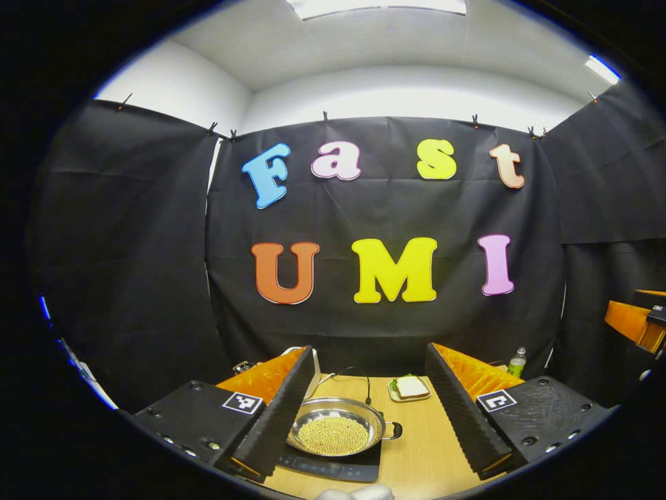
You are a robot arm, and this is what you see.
depth at point (269,185) = 93.6 cm
viewer distance to point (366,237) = 86.0 cm
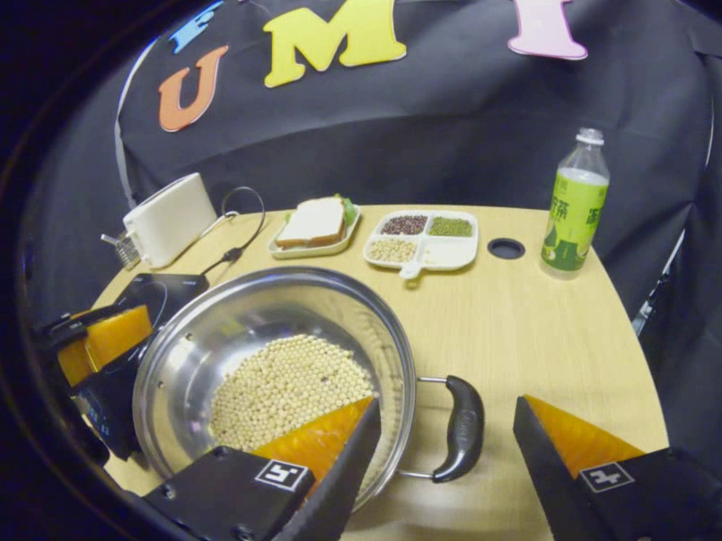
depth at the divided tray at (427,239) = 41.5 cm
viewer distance to point (595,292) = 27.4 cm
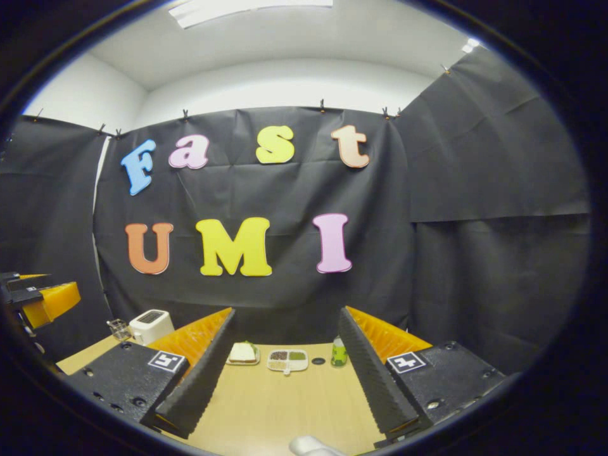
depth at point (428,194) = 84.7 cm
viewer distance to the white wall at (285,85) = 108.0 cm
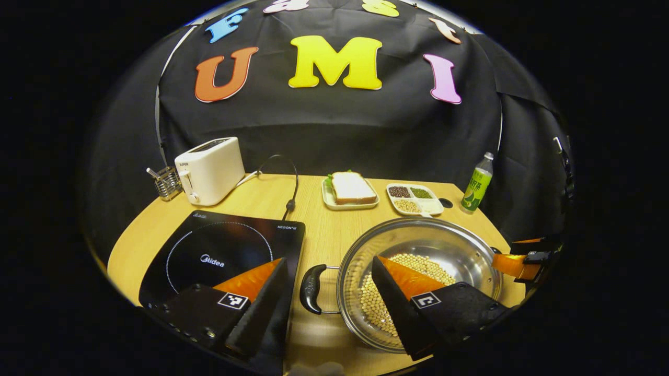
depth at the steel pot at (457,263) = 20.2 cm
viewer distance to the induction cooktop at (225,256) = 19.1 cm
